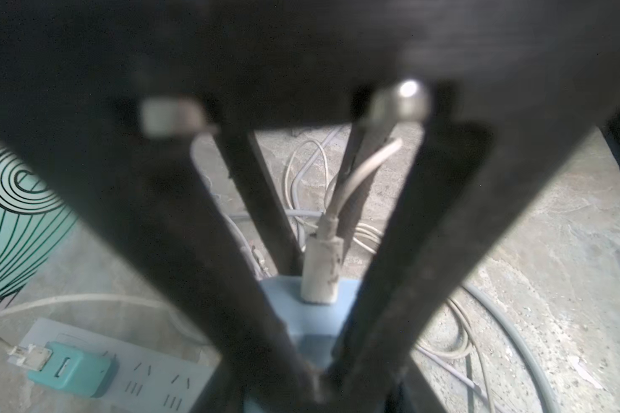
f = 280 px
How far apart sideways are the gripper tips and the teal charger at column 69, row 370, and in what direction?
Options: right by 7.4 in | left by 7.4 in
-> left by 7.4 in
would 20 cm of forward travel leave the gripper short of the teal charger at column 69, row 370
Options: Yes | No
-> No
